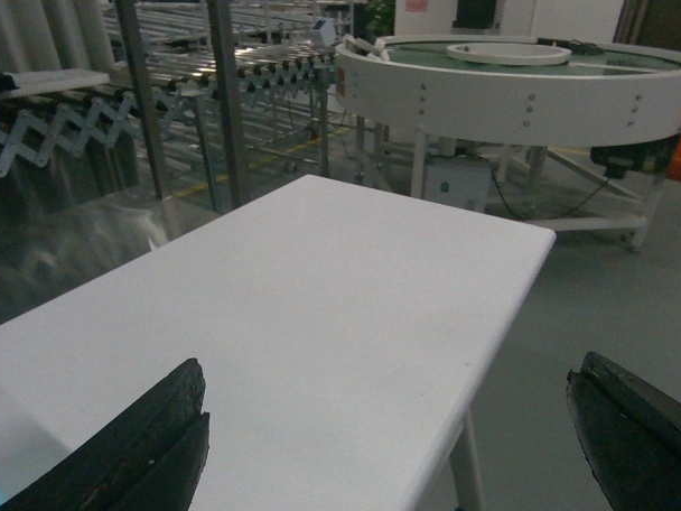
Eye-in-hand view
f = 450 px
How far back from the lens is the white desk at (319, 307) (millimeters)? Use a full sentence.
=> The distance from the camera to the white desk at (319, 307) is 546 mm.
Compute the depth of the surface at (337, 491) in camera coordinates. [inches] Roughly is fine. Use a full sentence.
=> The range from the camera to the surface at (337, 491) is 13 in.
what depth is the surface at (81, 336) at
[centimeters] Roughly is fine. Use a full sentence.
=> Relative to the camera, the surface at (81, 336) sits at a depth of 51 cm.
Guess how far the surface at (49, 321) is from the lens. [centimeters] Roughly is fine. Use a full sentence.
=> The surface at (49, 321) has a depth from the camera of 53 cm.
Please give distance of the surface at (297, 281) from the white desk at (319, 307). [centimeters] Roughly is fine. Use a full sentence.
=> The vector from the surface at (297, 281) to the white desk at (319, 307) has a length of 7 cm.
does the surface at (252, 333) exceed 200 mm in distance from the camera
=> yes
